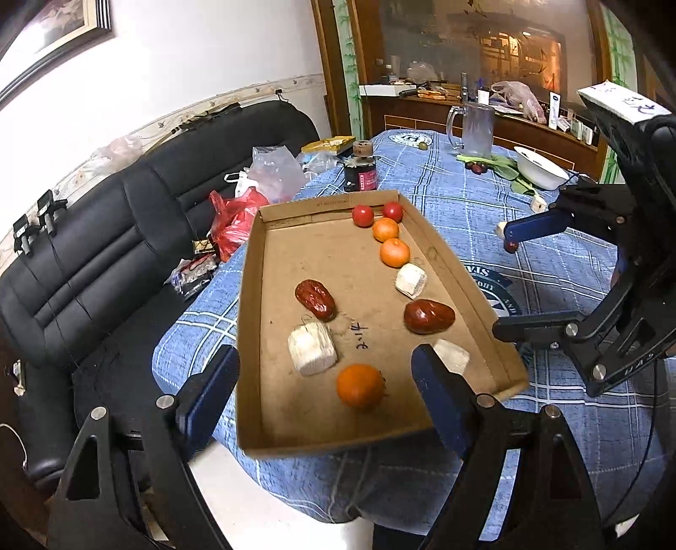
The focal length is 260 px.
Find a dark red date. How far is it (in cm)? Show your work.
Location: (313, 295)
Endpoints: (300, 282), (334, 316)
Span in pixels = √((334 − 300)² + (316 − 282)²) = 48 px
Real span ≈ 4.4 cm
Depth = focal length × real span / span in pixels = 260 × 4.4 / 48 = 23.8 cm
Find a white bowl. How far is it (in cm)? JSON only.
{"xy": [536, 169], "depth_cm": 37.0}
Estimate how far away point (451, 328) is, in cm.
21.5
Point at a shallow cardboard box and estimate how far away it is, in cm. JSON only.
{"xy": [287, 413], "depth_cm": 17.3}
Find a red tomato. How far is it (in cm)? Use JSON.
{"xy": [393, 210], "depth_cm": 33.4}
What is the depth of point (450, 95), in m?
0.90
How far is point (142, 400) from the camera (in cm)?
53.6
